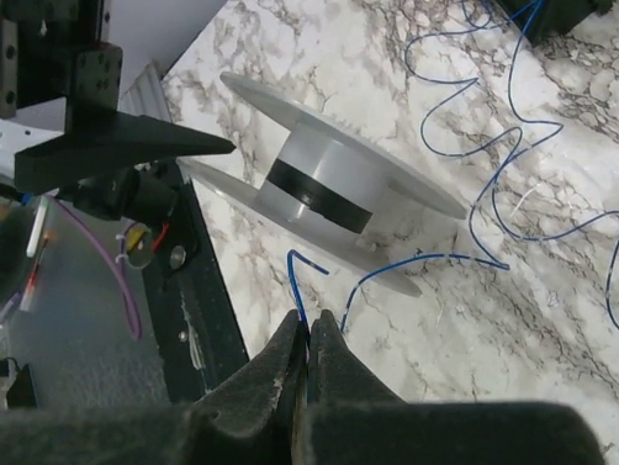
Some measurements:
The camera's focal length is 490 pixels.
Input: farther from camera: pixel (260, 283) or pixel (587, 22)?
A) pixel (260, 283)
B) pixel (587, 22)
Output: A
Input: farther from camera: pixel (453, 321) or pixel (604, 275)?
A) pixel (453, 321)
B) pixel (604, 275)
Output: A
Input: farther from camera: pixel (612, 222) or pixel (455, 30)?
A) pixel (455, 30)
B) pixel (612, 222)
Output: A
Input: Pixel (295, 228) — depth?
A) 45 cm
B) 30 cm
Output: B
